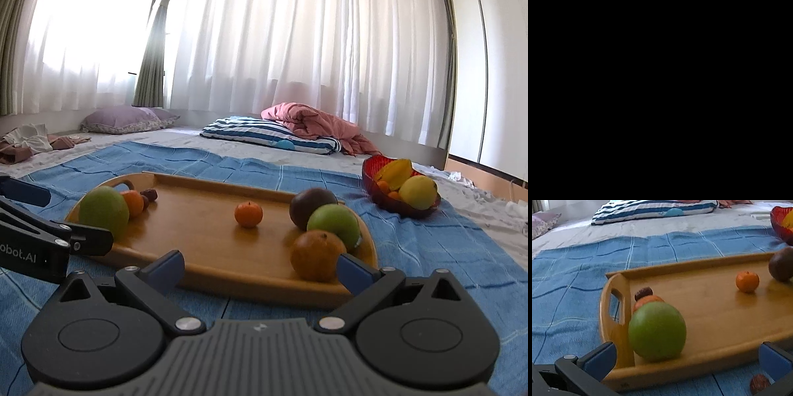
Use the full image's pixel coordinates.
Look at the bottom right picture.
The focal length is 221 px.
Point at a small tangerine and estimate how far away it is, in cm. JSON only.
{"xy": [747, 281], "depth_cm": 32.8}
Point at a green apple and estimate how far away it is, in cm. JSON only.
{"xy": [657, 331], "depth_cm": 19.3}
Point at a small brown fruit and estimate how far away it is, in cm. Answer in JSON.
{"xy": [760, 384], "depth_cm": 17.7}
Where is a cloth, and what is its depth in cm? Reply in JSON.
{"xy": [551, 292], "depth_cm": 37.0}
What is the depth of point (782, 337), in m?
0.215
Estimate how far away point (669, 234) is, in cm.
66.3
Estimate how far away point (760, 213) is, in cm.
107.1
